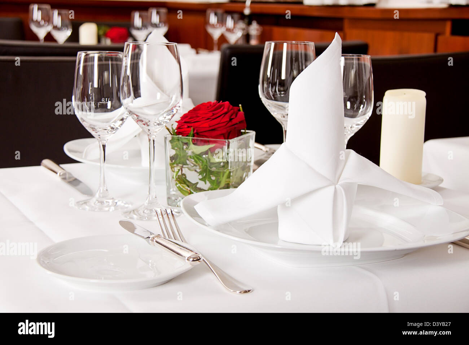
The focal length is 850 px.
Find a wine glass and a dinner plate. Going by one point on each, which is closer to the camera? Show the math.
Wine glass: pixel (151, 102), depth ≈ 100.2 cm
Dinner plate: pixel (119, 161), depth ≈ 125.1 cm
Depths: 100.2 < 125.1
Answer: wine glass
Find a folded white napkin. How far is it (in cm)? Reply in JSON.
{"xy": [311, 165], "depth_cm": 88.5}
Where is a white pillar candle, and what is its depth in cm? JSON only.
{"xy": [403, 134], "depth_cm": 112.4}
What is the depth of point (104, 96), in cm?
104.7
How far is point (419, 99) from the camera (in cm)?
112.3
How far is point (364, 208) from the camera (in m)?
0.983
